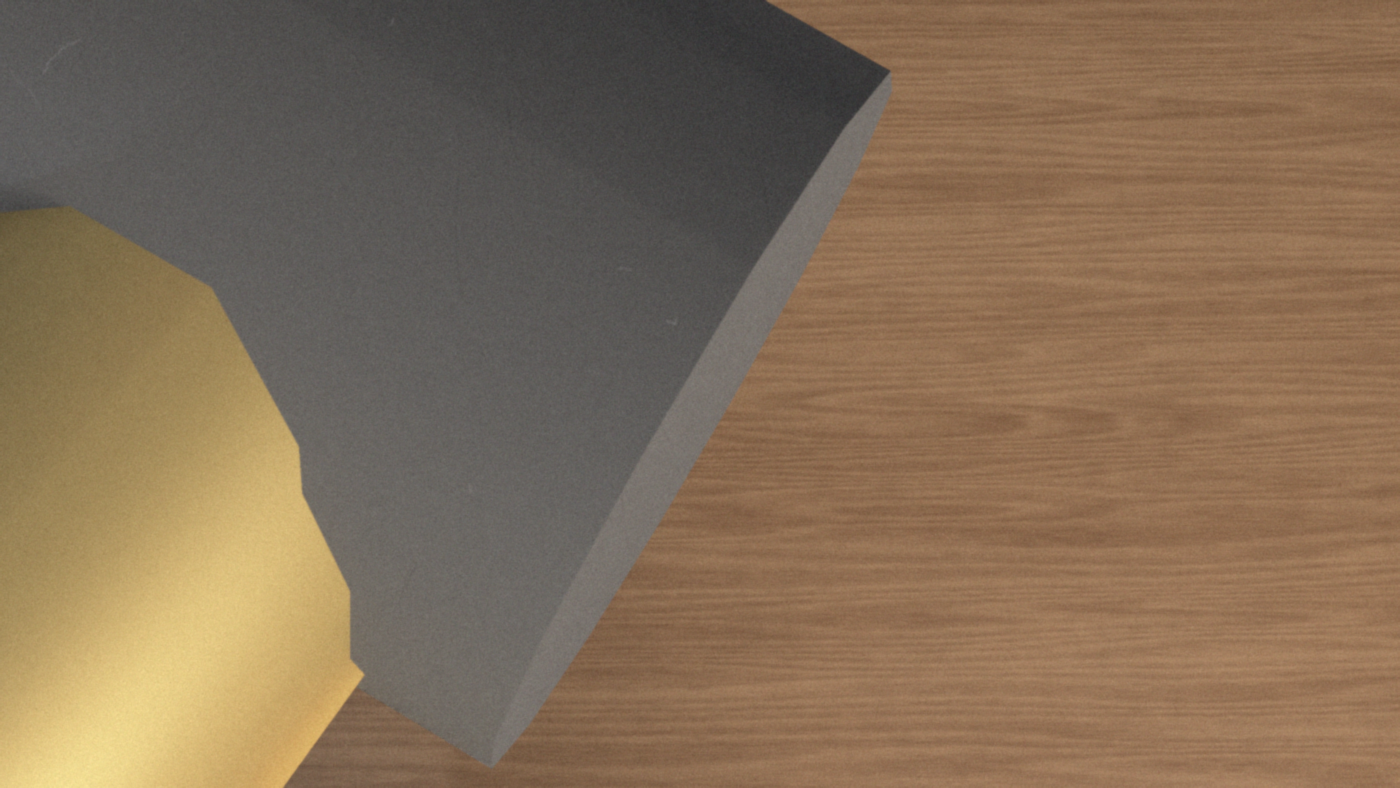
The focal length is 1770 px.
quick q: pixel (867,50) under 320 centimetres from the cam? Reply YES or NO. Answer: YES.
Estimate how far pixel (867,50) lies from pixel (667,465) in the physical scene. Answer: 142.1 centimetres.
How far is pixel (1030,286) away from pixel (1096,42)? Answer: 22.9 centimetres.
